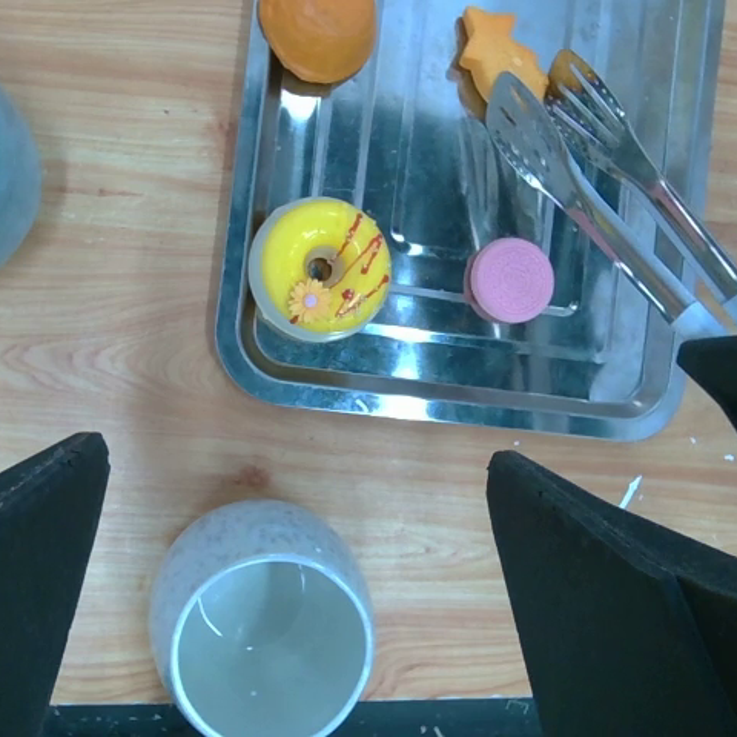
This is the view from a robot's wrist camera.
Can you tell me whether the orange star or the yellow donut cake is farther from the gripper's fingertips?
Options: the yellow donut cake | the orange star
the orange star

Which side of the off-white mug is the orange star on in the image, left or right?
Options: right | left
right

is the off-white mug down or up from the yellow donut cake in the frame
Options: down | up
down

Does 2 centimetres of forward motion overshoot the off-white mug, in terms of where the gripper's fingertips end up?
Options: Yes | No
No

